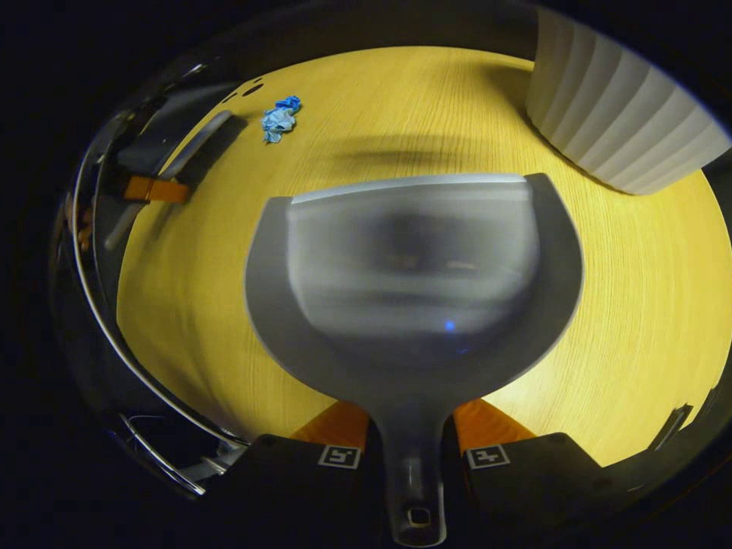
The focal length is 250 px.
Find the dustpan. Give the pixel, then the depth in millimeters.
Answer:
(414,267), 140 millimeters

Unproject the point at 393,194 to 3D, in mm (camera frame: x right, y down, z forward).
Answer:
(15, -56, 143)

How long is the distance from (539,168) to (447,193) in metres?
0.09

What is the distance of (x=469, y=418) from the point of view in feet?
0.27

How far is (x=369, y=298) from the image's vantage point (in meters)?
0.14

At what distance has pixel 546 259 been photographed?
0.11 meters

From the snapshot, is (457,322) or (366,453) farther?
(457,322)

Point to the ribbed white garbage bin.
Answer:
(617,114)

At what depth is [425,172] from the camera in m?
0.16

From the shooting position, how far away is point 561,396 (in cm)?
9.8

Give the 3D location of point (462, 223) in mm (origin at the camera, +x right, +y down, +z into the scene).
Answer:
(56, -35, 134)

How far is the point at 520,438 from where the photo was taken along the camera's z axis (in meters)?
0.06

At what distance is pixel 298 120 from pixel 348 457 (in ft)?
1.00

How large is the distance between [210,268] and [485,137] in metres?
0.27

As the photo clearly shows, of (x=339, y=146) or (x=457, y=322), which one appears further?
(x=339, y=146)

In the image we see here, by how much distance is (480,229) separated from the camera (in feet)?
0.43

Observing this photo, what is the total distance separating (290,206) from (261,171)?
0.08 meters

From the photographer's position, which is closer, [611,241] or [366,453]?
[366,453]

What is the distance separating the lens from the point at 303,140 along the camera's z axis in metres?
0.20
